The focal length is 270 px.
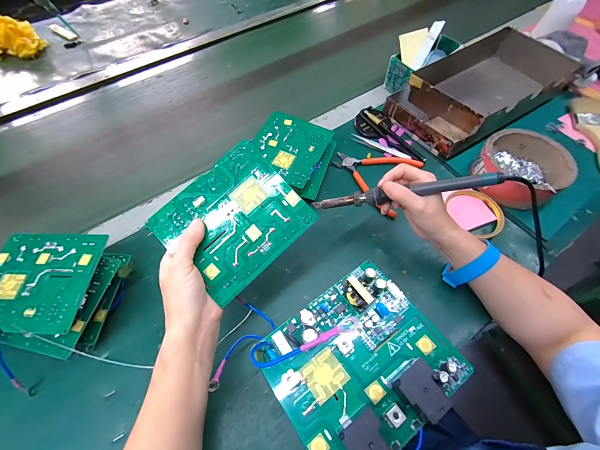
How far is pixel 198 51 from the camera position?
26.62 inches

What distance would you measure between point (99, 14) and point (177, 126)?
60.4cm

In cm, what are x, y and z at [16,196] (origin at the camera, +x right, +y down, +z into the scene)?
(-49.4, -4.9, 46.9)

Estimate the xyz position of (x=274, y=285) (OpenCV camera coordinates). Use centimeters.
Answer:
(-3.6, 8.4, 37.6)

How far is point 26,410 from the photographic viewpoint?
303 millimetres

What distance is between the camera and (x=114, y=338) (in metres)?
0.345

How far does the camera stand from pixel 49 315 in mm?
286

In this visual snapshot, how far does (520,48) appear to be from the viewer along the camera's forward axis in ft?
1.810

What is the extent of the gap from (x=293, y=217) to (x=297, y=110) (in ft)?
1.289

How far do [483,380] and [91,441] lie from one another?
1.170m

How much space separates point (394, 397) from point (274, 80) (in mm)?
635

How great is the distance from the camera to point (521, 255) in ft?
1.253

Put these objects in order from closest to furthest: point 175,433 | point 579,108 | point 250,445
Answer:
1. point 175,433
2. point 250,445
3. point 579,108

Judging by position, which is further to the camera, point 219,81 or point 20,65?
point 20,65

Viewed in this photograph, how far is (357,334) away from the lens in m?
0.220

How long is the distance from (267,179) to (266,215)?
0.124ft

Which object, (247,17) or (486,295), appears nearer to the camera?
(486,295)

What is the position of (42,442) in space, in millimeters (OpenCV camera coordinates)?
(-279, 235, 291)

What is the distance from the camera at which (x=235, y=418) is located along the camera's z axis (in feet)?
0.972

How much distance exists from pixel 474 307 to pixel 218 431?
33.7cm

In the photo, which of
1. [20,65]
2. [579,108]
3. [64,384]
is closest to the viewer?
[64,384]

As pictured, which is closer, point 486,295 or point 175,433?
point 175,433

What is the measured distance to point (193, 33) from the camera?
72.3cm
